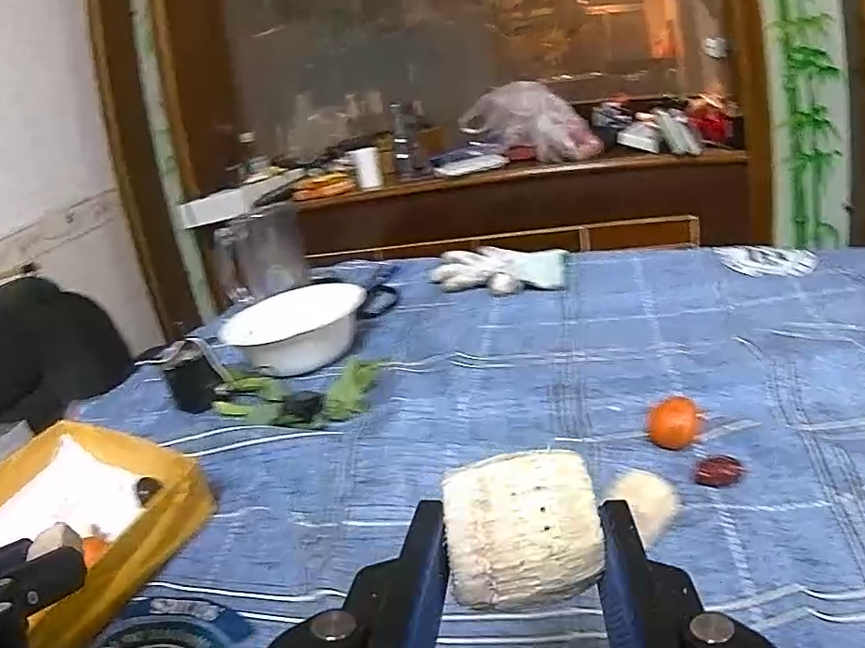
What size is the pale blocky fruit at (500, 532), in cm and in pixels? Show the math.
Actual size ≈ 3.0 cm
Edge pixels: (447, 540), (599, 519)
Apparent size = √((599 − 447)² + (540 − 519)²) = 153 px
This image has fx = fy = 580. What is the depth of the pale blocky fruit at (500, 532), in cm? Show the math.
Depth = focal length × actual size ÷ apparent size = 580 × 3.0 ÷ 153 = 11.4 cm
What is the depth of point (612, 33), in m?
0.978
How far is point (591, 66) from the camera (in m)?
1.017
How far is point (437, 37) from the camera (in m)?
1.050
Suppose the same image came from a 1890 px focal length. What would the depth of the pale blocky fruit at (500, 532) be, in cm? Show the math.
Depth = focal length × actual size ÷ apparent size = 1890 × 3.0 ÷ 153 = 37.1 cm
